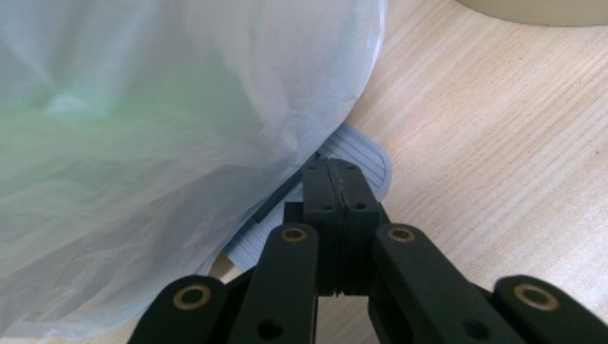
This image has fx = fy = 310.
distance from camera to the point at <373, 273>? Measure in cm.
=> 7.7 cm, roughly.
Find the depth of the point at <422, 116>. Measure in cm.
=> Estimated at 13.0 cm.
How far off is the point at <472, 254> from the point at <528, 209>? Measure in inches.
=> That's roughly 1.0 in.
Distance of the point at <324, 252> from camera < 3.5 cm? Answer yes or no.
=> No
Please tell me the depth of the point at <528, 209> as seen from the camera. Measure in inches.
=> Roughly 4.1 in.
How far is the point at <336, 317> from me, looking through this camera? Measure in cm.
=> 10.8 cm from the camera.
